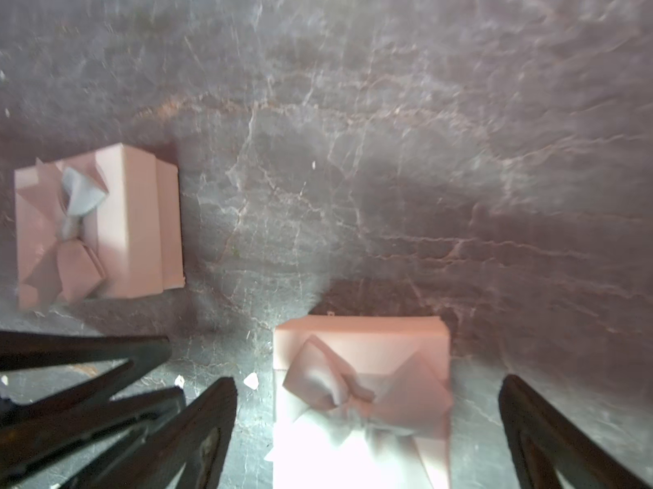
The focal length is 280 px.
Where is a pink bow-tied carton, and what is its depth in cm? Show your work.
Pixel: (372, 365)
Opposite edges: (275, 402), (451, 402)
Size in the image = 451 - 275 = 176 px
True size ≈ 7.0 cm
Distance from the camera = focal length · true size / size in the image = 280 · 7.0 / 176 = 11.1 cm
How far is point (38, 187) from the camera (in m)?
0.144
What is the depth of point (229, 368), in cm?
16.1
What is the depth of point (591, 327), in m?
0.128
